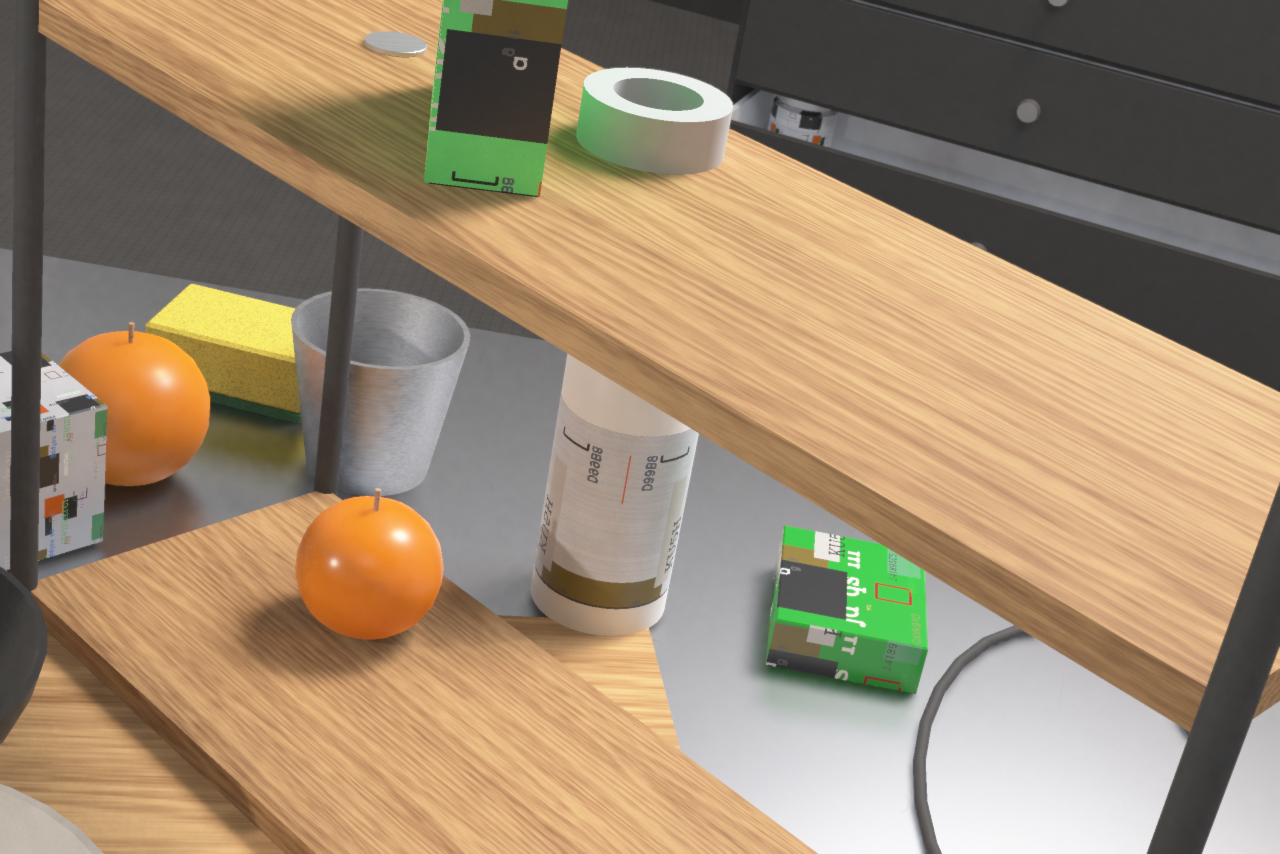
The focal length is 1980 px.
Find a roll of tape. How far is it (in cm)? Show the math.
Location: (652, 131)
Opposite edges: (580, 109), (727, 133)
Size in the image = √((727 − 580)² + (133 − 109)²) = 149 px
Real size ≈ 5.1 cm
Distance from the camera = focal length × real size ÷ size in the image = 1980 × 5.1 ÷ 149 = 67.8 cm
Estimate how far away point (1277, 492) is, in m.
0.417
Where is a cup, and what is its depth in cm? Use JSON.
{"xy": [382, 396], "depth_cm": 95.8}
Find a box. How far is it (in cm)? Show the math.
Location: (847, 611)
Opposite edges: (772, 594), (926, 624)
Size in the image = √((926 − 772)² + (624 − 594)²) = 157 px
Real size ≈ 7.3 cm
Distance from the camera = focal length × real size ÷ size in the image = 1980 × 7.3 ÷ 157 = 92.1 cm
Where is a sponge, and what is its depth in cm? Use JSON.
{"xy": [236, 348], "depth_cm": 103.5}
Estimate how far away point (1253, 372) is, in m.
2.240
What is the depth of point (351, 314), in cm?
92.0
